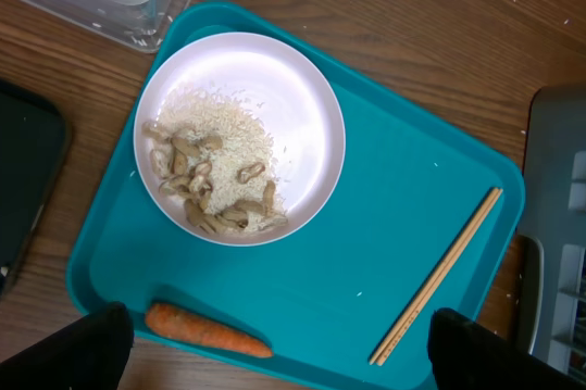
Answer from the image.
> Follow the gripper's pointing line: does it get within 3 cm of the white plate near (231, 63)? (Y/N)
N
> From where this photo was taken, how far away is the white plate near (231, 63)? Use a full sentence.
In this image, the depth of the white plate near (231, 63) is roughly 31.3 cm.
> how far is the hand from the carrot near (173, 322) at the finger tips
Use a full sentence.
The straight-line distance between the gripper tips and the carrot near (173, 322) is 24.1 cm.
